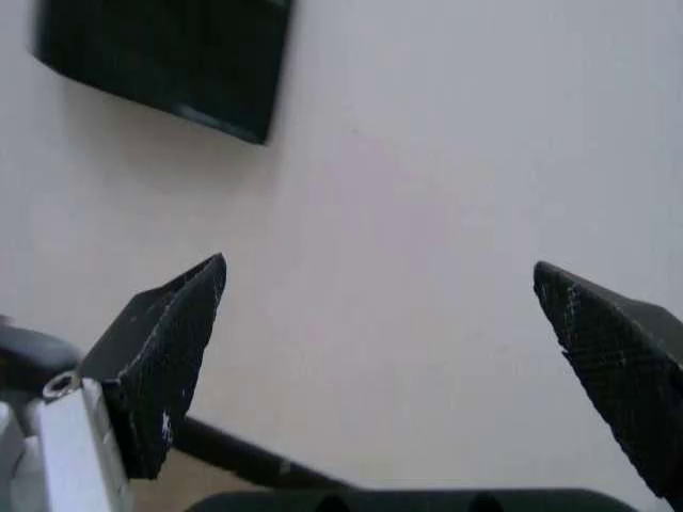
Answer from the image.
- Find the real distance, not the image one, between the surface at (572, 88) and the surface at (24, 243).
[1] 94.5 cm [2] 66.9 cm
- 2
- Is the surface at (381, 324) nearer the camera than the surface at (572, 88), or is it the reverse?
[1] the surface at (381, 324) [2] the surface at (572, 88)
- 2
- Which one's nearer, the surface at (53, 85) or the surface at (375, 98)?
[1] the surface at (53, 85) [2] the surface at (375, 98)
- 2
- So is the surface at (660, 276) further from the camera than 56 cm, would you say?
[1] No [2] Yes
- 1
